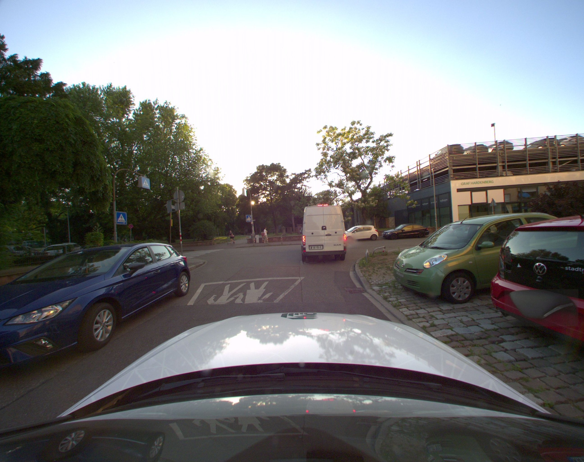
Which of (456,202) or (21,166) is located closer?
(21,166)

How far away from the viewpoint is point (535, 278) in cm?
249

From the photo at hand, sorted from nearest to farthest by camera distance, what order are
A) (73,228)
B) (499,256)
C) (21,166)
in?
(499,256) < (21,166) < (73,228)

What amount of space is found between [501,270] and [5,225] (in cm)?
1245

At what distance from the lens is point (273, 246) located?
829 inches

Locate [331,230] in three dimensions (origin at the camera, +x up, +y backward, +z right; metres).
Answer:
(-0.03, -9.52, 1.54)

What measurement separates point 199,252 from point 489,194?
31.0m

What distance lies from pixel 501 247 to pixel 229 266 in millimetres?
9392

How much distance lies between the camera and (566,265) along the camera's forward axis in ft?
7.27

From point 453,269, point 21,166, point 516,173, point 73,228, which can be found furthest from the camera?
point 73,228

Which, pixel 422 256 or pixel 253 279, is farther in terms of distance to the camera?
pixel 253 279

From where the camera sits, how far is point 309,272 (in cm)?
802

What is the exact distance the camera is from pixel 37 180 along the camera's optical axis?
5962 mm

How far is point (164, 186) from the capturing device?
86.0 ft

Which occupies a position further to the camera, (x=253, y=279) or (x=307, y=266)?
(x=307, y=266)

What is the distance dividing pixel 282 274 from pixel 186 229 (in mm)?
26003

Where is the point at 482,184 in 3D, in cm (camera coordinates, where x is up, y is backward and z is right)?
(489, -2414, 2056)

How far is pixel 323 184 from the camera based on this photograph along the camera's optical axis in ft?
82.0

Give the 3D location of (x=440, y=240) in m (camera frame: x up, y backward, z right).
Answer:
(-0.24, -4.90, 3.25)

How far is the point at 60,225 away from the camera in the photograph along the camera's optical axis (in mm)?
35641

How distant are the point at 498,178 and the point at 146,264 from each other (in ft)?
107

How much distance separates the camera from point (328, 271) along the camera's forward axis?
8.01m

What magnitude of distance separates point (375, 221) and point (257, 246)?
832 inches
